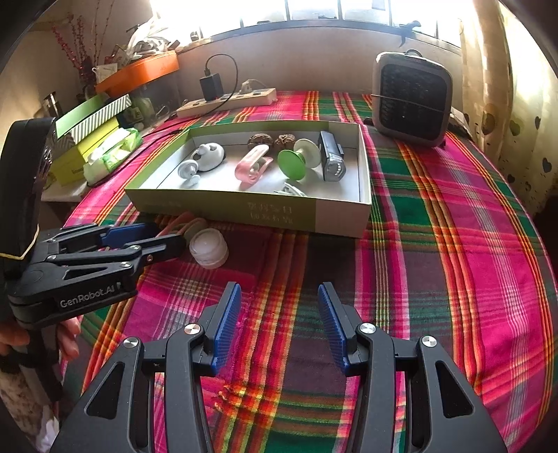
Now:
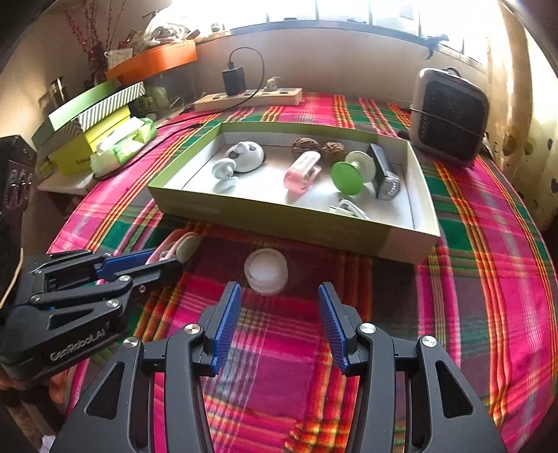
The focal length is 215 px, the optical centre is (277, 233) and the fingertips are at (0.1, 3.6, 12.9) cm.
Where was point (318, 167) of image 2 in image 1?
[269, 158]
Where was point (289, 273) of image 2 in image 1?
[229, 249]
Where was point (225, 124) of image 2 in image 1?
[193, 129]
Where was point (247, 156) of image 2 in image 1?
[208, 156]
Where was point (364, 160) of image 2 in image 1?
[309, 147]
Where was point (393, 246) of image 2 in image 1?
[326, 220]
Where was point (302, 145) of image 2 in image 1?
[255, 141]
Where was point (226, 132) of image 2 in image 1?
[195, 136]
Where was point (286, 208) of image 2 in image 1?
[232, 195]
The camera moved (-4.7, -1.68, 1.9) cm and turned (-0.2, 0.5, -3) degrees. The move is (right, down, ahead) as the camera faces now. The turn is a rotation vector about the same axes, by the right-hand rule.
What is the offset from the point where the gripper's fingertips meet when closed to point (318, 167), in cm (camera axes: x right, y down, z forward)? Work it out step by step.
In image 1: (269, 158)
Lens distortion: small
Corrected for the turn = (269, 158) rotated by (0.2, -0.5, 3) degrees = (271, 157)
Parallax in x = 271 - 318 = -47 px
Pixels from centre = 271 - 277 = -6 px
Depth = (focal length * move right - pixels from centre * move ahead) / parallax = (215 * (-4.7) - (-6) * 1.9) / (-47) = (-1010.5 - (-11.4)) / (-47) = -999.1 / (-47) = 21.3 cm
Right of the camera: about 4.3 cm
Down from the camera: about -6.9 cm
From the fingertips = (right, down, depth) - fingertips = (4.3, -6.9, 21.3) - (0.1, 3.6, 12.9) = (4.2, -10.5, 8.4) cm
Between the fingers? no
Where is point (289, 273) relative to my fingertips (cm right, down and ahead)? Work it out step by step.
In image 1: (229, 249)
Lens distortion: small
Corrected for the turn = (229, 249) rotated by (0.2, -0.5, 3) degrees = (226, 246)
Parallax in x = 226 - 289 = -63 px
Pixels from centre = 226 - 277 = -51 px
Depth = (focal length * move right - pixels from centre * move ahead) / parallax = (215 * (-4.7) - (-51) * 1.9) / (-63) = (-1010.5 - (-96.9)) / (-63) = -913.6 / (-63) = 14.5 cm
Right of the camera = (x - centre x) * depth / focal length = (289 - 277) * 14.5 / 215 = 0.8 cm
Down from the camera = (y - centre y) * depth / focal length = (273 - 233) * 14.5 / 215 = 2.7 cm
From the fingertips = (right, down, depth) - fingertips = (0.8, 2.7, 14.5) - (0.1, 3.6, 12.9) = (0.7, -0.9, 1.6) cm
Between the fingers? no
